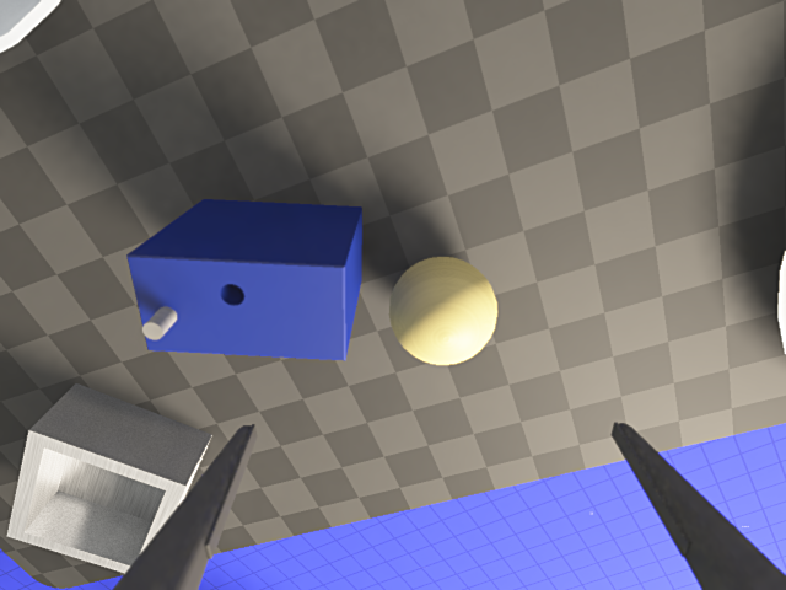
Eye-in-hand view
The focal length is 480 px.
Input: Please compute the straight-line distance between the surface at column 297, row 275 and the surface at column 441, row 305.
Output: 0.054 m.
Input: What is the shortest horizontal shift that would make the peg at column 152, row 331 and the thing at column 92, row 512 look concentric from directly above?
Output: 0.148 m.
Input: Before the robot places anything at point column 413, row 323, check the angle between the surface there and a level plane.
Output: 36 degrees.
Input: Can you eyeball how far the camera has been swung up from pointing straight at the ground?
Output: 27 degrees.
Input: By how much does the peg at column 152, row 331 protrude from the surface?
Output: 0.010 m.
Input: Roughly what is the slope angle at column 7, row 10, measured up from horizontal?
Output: 49 degrees.
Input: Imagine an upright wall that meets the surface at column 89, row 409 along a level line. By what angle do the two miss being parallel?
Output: 0 degrees.
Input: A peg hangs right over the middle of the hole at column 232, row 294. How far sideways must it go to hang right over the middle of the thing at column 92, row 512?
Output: 0.166 m.
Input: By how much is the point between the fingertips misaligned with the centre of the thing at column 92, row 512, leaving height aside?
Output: 0.192 m.
